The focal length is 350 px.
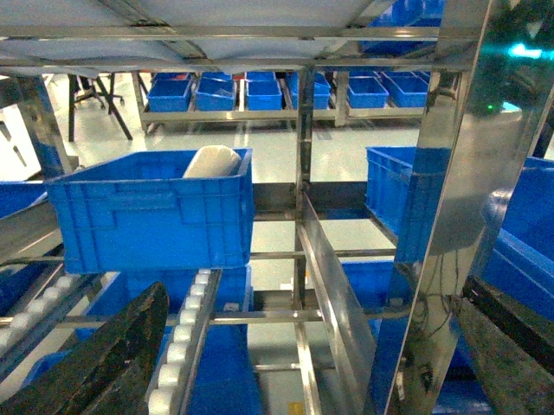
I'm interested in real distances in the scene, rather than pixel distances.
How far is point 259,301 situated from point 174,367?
72.5 cm

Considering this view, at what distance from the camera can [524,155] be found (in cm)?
15.6

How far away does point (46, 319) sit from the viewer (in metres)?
0.503

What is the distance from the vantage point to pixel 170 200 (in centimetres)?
54.8

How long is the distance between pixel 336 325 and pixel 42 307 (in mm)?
424

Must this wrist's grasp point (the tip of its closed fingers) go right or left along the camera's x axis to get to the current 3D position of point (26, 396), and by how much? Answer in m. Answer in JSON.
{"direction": "left", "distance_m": 0.055}

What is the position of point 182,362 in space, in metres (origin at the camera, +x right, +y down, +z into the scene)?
(-0.123, 0.172, 0.411)

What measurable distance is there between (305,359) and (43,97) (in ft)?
3.163

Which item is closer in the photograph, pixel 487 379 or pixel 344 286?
pixel 487 379

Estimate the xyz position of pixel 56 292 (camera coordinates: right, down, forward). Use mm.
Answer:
(-358, 117, 541)

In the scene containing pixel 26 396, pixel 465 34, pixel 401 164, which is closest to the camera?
pixel 26 396

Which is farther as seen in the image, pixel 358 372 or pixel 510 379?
pixel 358 372

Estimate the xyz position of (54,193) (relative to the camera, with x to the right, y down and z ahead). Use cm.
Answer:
(-35.1, -3.7, 52.7)

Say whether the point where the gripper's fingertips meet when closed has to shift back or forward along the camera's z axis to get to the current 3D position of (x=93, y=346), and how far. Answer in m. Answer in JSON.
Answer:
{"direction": "back", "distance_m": 0.028}

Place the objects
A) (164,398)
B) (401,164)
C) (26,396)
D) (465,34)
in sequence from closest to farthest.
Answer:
(26,396)
(465,34)
(164,398)
(401,164)

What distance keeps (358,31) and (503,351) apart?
0.394 m

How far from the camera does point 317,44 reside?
46.6 cm

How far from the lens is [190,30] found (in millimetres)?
353

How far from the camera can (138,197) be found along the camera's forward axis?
54.3 cm

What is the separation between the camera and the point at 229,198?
561 mm

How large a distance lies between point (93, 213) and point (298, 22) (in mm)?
421

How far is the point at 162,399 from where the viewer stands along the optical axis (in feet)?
1.162

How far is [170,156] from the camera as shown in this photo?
36.39 inches

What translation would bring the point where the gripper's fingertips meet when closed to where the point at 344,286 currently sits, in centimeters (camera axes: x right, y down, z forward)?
(7.3, 7.5, 39.0)

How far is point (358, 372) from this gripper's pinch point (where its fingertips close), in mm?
337

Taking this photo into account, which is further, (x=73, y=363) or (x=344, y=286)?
(x=344, y=286)
